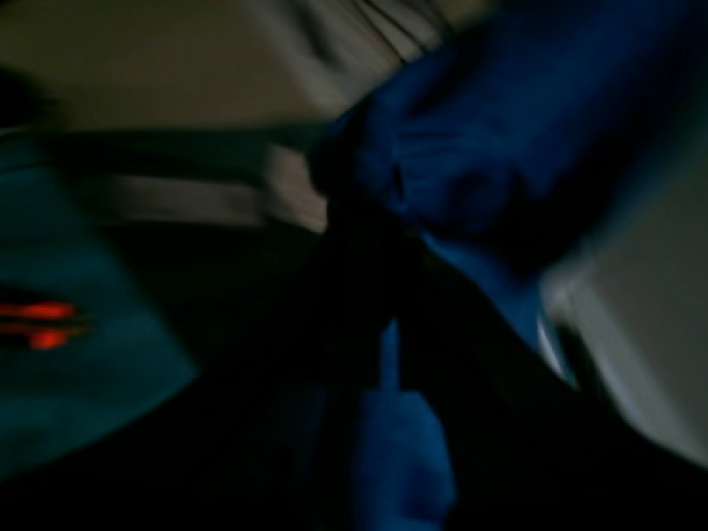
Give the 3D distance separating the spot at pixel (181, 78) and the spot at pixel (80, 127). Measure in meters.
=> They're about 0.128 m apart.
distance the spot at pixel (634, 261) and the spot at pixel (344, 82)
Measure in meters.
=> Estimated: 0.464 m.
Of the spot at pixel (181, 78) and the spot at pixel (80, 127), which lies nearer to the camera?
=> Should be the spot at pixel (80, 127).
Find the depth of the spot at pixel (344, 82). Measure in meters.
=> Maybe 0.570 m.
